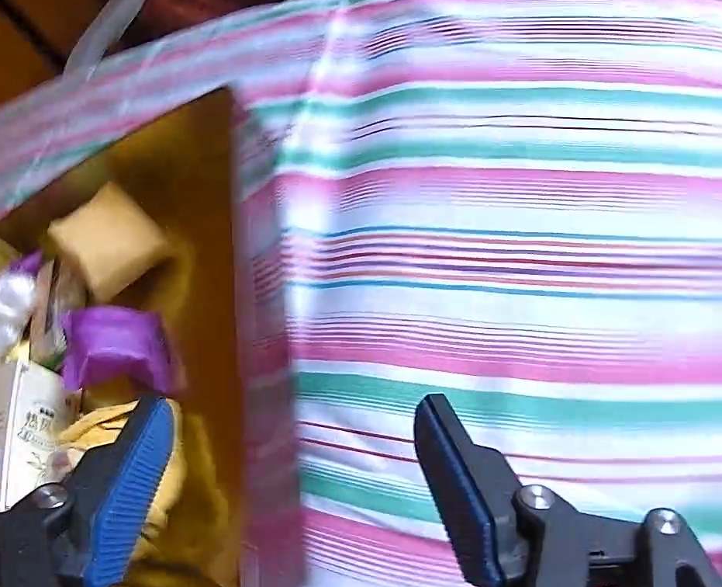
Quick one: the spot at (364,290) or the spot at (55,512), which is farther out from the camera?

the spot at (364,290)

Which is at a greater distance from the camera, the spot at (412,338) or the spot at (225,342)?

the spot at (225,342)

Tell me how far into the scene the spot at (108,99) sits, measured from the camera. Answer in centimetres. Spell it out.

forty-three centimetres

Who is nearer to the camera, the spot at (52,304) or the spot at (183,417)?

the spot at (183,417)

